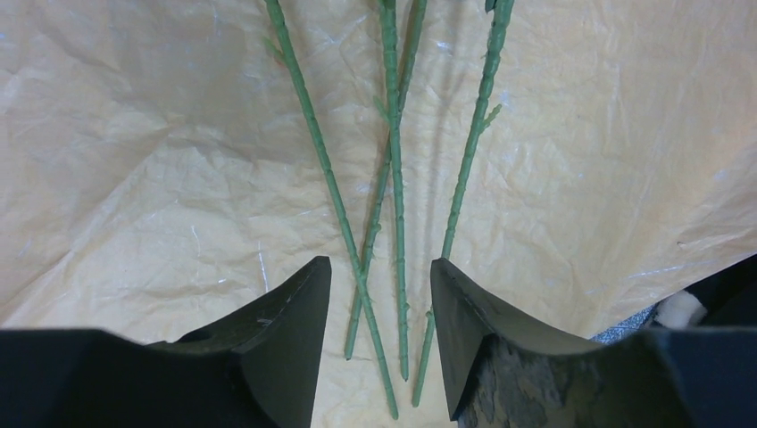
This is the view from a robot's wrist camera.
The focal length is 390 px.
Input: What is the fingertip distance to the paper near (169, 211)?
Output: About 10.7 centimetres from the paper near (169, 211).
